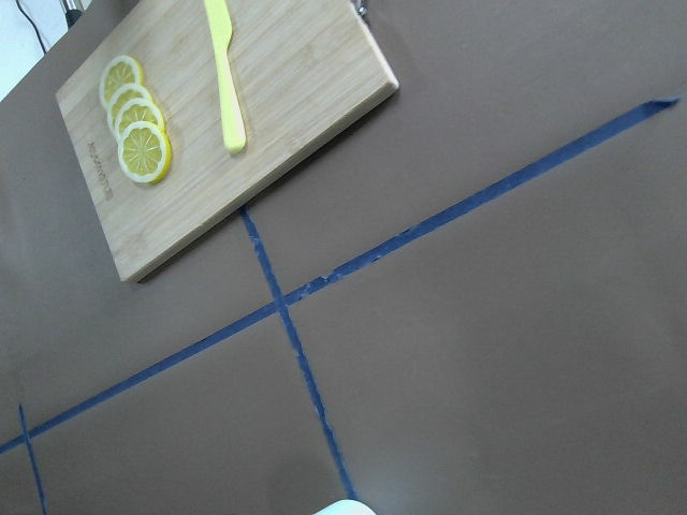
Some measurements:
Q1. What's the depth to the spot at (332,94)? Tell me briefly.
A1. It's roughly 0.396 metres from the lens.

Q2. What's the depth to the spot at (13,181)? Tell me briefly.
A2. It's roughly 0.612 metres from the lens.

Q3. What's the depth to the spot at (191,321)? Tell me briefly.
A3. It's roughly 0.479 metres from the lens.

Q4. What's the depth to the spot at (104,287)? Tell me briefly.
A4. It's roughly 0.534 metres from the lens.

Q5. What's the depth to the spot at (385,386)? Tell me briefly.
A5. It's roughly 0.390 metres from the lens.

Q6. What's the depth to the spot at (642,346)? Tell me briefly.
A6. It's roughly 0.314 metres from the lens.

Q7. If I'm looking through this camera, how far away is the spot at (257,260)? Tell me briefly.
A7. Its depth is about 0.446 metres.

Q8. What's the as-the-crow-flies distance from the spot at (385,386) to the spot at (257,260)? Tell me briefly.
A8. I get 0.159 metres.

